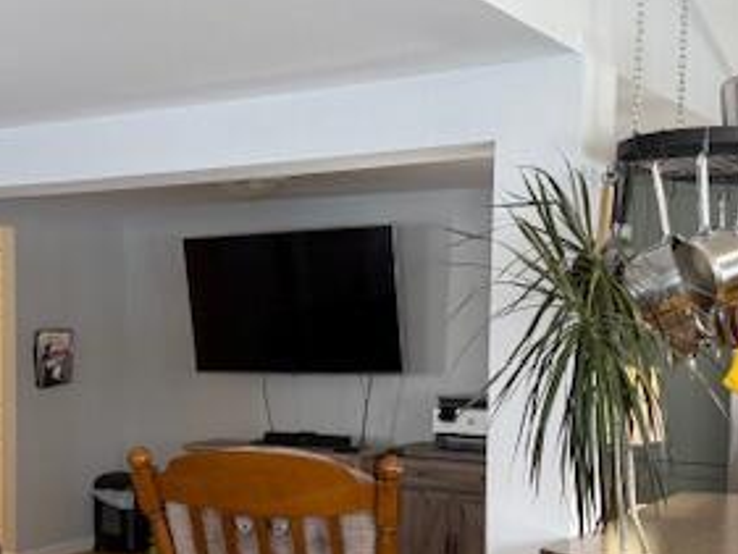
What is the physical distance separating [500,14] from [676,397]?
293 cm

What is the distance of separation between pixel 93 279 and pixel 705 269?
17.2ft

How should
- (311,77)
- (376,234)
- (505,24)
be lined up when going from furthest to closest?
(376,234)
(311,77)
(505,24)

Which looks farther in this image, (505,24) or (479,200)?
(479,200)

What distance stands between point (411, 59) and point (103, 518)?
480cm

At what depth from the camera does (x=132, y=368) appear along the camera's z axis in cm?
758

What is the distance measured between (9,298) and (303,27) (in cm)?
440

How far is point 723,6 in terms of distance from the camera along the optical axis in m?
3.64

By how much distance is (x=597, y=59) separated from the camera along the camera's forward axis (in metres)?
3.13

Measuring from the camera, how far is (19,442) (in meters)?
6.69

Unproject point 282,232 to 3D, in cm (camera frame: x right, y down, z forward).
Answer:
(-51, -25, 684)

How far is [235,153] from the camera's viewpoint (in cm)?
363

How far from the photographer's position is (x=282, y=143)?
354 cm

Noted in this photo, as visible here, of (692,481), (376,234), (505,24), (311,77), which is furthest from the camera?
(376,234)

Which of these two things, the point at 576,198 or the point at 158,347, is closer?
the point at 576,198

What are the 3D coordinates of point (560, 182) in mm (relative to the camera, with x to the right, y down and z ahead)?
(481, -234, 3052)

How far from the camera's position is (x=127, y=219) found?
7430 millimetres

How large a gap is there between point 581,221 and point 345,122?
835mm

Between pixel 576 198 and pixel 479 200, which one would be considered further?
pixel 479 200

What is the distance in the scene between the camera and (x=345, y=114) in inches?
135

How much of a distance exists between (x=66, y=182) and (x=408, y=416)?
3.15m

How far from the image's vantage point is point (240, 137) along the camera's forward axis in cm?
362

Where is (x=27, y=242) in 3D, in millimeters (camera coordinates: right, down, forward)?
(-1992, -199, 6792)
